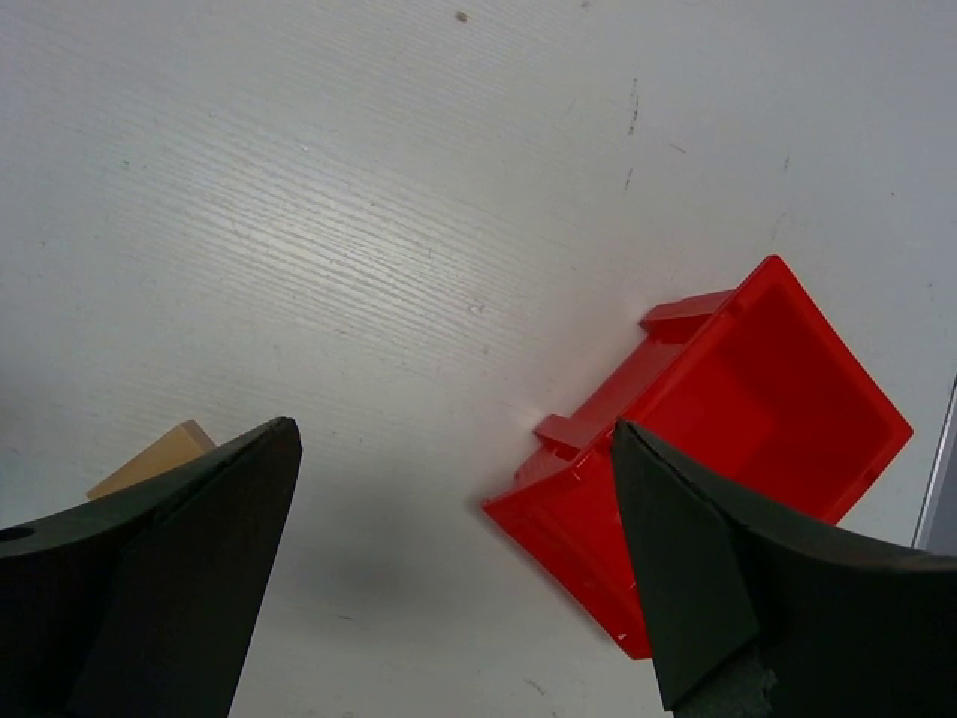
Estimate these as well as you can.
Question: What depth does the camera see the red bin at pixel column 742, row 377 at? Tell me briefly.
Answer: Estimated at 34.7cm.

Question: how much do we shift the wrist sideways to center the fingers on the red bin at pixel column 742, row 377
Tell me briefly.
Answer: Looks like 16.2cm to the right.

